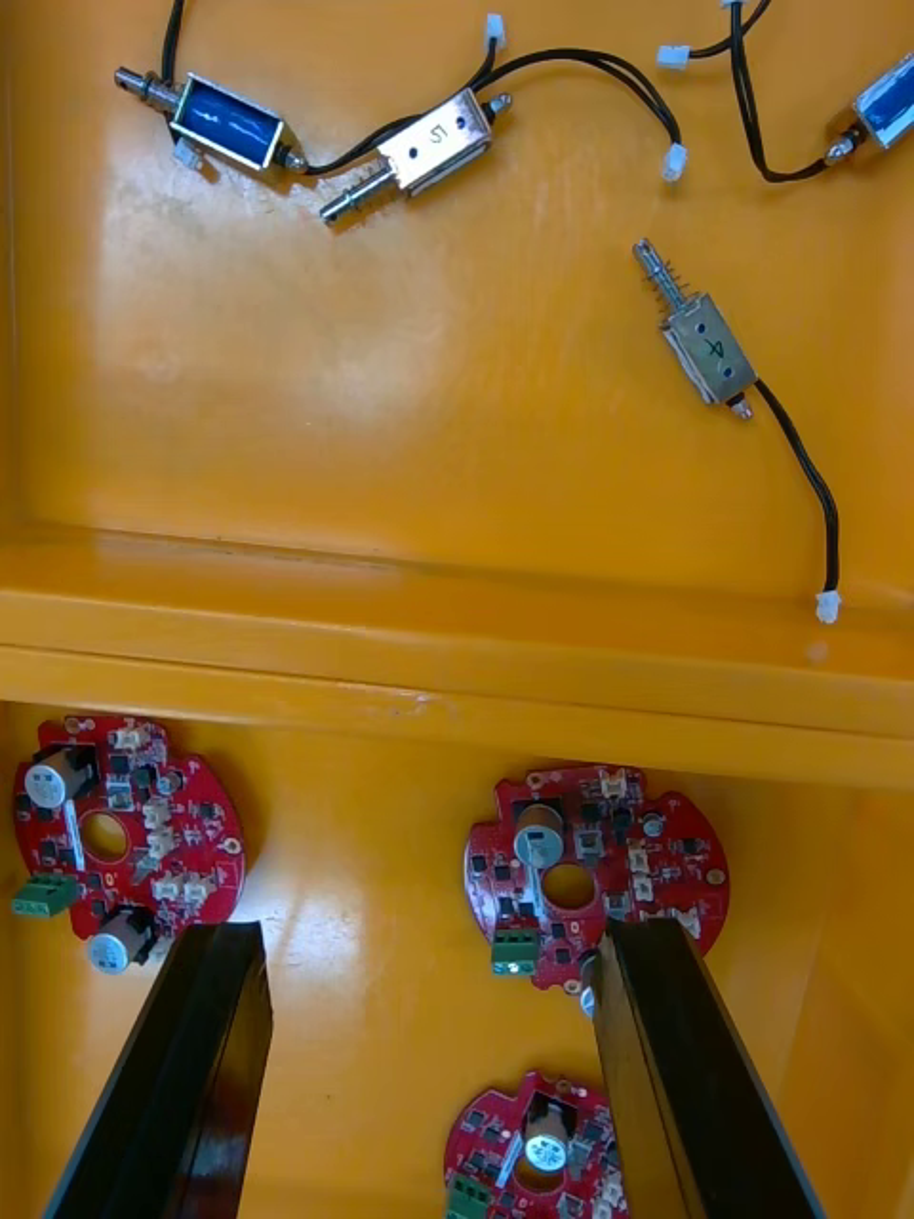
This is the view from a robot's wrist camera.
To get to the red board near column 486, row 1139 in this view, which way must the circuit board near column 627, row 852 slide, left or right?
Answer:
left
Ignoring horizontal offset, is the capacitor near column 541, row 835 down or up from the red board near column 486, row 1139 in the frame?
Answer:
up
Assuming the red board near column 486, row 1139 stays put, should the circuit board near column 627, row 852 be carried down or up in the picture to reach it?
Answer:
down
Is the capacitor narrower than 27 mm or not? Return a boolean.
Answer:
True
